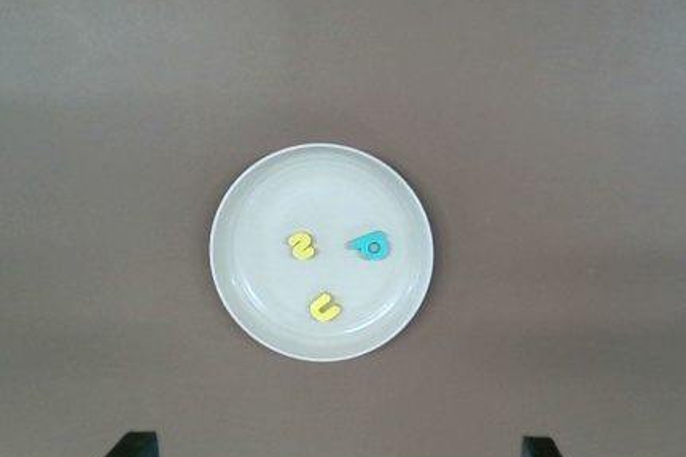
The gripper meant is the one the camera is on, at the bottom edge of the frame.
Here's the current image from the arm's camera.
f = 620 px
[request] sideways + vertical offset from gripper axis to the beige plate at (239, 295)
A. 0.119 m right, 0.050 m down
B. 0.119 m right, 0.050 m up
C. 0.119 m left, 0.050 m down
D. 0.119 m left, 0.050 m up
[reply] C. 0.119 m left, 0.050 m down
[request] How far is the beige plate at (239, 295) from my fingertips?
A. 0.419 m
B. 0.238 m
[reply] A. 0.419 m
